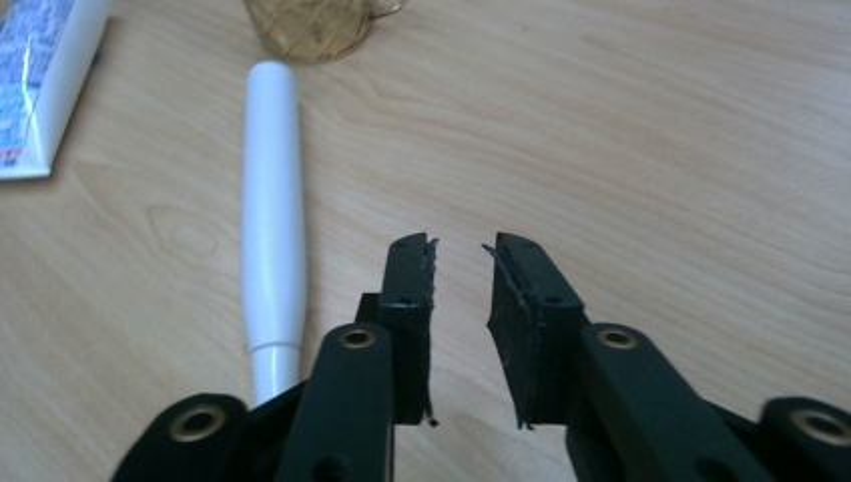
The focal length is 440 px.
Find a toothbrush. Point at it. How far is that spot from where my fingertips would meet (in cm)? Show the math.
Where the fingertips would meet: at (459, 266), depth ≈ 11.2 cm
Toothbrush: at (273, 211), depth ≈ 17.2 cm
Forward = object depth - fingertip depth = 17.2 - 11.2 = 6.0 cm
Right of the fingertips ≈ -6.8 cm
Down from the fingertips ≈ -1.8 cm
Distance = √(forward² + right² + down²) = √(6.0² + (-6.8)² + (-1.8)²) = 9.2 cm
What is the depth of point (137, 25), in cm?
28.7
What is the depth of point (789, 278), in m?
0.17
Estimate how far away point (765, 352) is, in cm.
15.3
